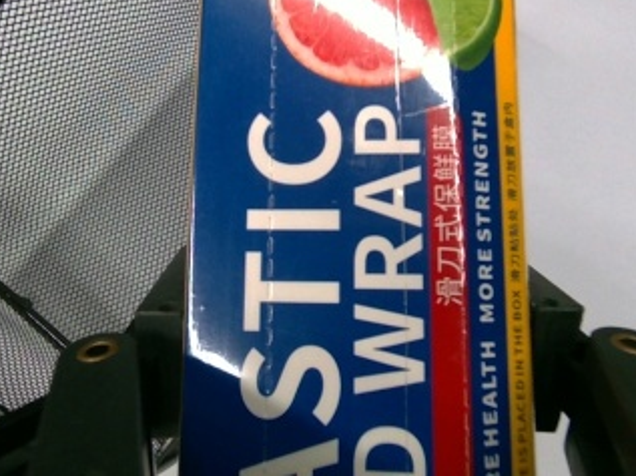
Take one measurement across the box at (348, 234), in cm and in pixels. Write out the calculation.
Physical size ~ 4.4 cm
Edge pixels: (191, 234), (522, 234)
Size in pixels = 522 - 191 = 331 px
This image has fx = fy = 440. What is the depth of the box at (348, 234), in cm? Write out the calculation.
Distance = focal length * physical size / size in pixels = 440 * 4.4 / 331 = 5.8 cm
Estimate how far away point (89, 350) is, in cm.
6.6
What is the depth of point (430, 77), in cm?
5.9
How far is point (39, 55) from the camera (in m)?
0.335
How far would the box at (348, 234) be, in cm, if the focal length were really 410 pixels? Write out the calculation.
Distance = focal length * physical size / size in pixels = 410 * 4.4 / 331 = 5.5 cm
